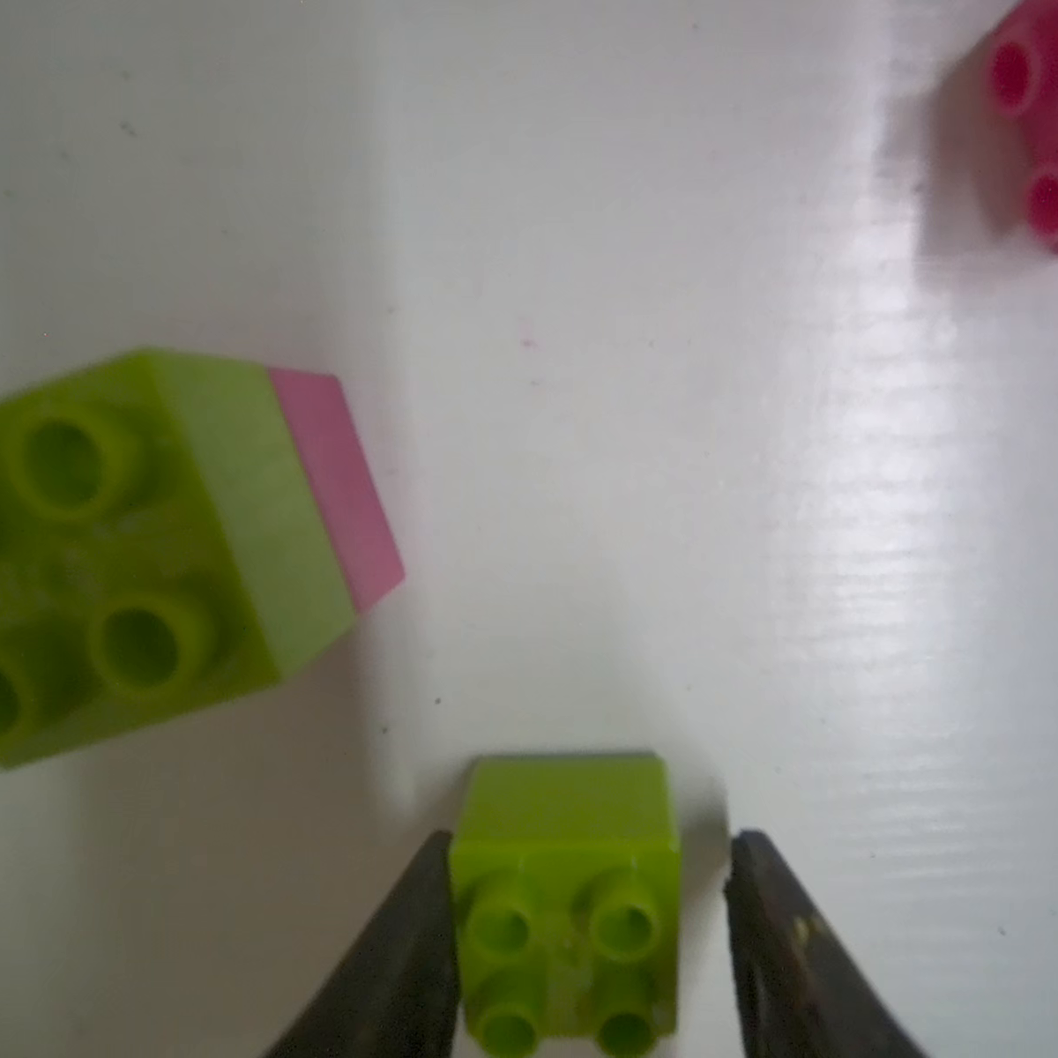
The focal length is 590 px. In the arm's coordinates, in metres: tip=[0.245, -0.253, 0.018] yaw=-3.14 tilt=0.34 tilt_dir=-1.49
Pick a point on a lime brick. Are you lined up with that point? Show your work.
Lime brick: at (569, 914)
Spot straight below the gripper: (599, 861)
Gap right in the picture ≈ -0.004 m
Gap up in the picture ≈ 0.003 m
Picture right, in the arm's axes = (cos(yaw), sin(yaw)) = (cos(-3.14), sin(-3.14)) = (-1.000, -0.002)
Picture up, in the arm's axes = (-sin(yaw), cos(yaw)) = (0.002, -1.000)
Move = gap right × picture right + gap up × picture up = -0.004 × (-1.000, -0.002) + 0.003 × (0.002, -1.000) = (0.004, -0.003) m
Goal = tip + move = (0.245, -0.253) + (0.004, -0.003) = (0.249, -0.256) m
Length of the move = √(0.004² + (-0.003)²) = 0.005 m
Lined up (within 0.02 m)? 0.005 < 0.02, so yes
